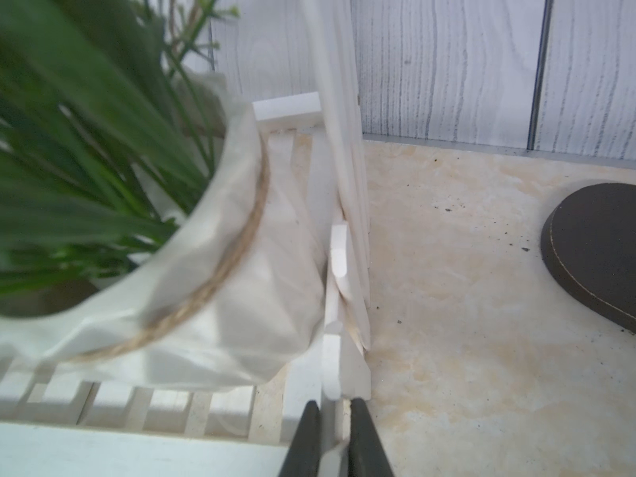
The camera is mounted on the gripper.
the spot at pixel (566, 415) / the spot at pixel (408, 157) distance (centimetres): 26.5
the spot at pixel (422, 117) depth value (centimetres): 32.9
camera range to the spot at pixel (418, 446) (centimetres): 18.8
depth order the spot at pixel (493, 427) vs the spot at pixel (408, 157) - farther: spot at pixel (408, 157)
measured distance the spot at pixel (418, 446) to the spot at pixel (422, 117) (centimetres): 32.2
